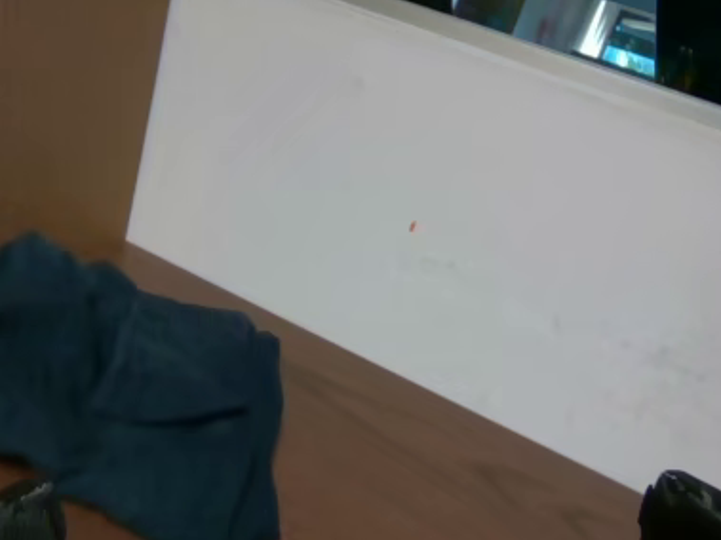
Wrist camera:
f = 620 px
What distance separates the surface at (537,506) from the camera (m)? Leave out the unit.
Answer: 0.563
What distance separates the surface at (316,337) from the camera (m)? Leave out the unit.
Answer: 0.725
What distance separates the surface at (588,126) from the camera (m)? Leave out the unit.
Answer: 0.583
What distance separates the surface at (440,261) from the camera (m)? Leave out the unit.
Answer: 0.660
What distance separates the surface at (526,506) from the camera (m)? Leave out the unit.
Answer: 0.558
